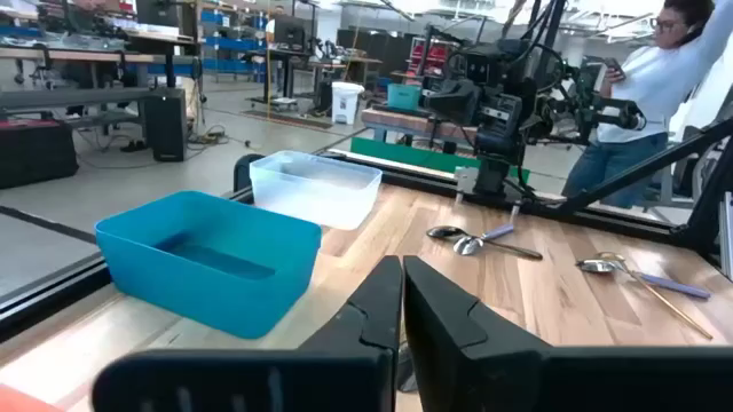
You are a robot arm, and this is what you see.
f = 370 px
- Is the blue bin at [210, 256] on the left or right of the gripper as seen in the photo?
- From what I can see, left.
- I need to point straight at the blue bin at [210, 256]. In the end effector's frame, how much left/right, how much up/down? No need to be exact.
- Shift 20 cm left and 15 cm down.
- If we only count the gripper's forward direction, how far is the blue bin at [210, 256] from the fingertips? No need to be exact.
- That'd be 30 cm.
